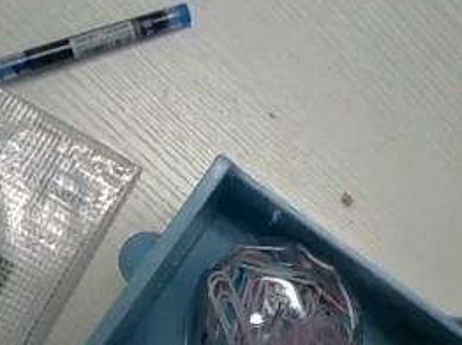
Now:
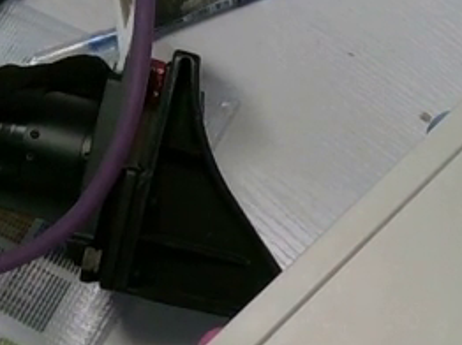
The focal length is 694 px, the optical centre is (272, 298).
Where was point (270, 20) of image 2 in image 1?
[180, 61]
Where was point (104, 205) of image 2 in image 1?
moved
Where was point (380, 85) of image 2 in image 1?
[300, 158]
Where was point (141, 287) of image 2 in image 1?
out of view
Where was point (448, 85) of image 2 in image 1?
[375, 164]
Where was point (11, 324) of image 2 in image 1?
out of view
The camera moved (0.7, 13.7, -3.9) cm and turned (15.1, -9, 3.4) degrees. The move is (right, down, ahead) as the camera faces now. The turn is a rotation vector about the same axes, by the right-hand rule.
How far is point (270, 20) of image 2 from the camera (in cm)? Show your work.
Same point in image 1: (180, 61)
Lens distortion: small
With the camera's turn undone = (180, 61) rotated by (-15.1, 9, -3.4) degrees = (284, 256)
Parallax in y = 256 - 20 = 236 px
Pixels from centre = 256 - 298 = -42 px
Depth = (focal length × move down - pixels from centre × move ahead) / parallax = (694 × 13.7 - (-42) × (-3.9)) / 236 = (9507.8 - 163.8) / 236 = 9344 / 236 = 39.6 cm
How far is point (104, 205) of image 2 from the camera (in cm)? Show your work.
Same point in image 1: it moved, so can't triangulate
Depth by eye ≈ 25.8 cm
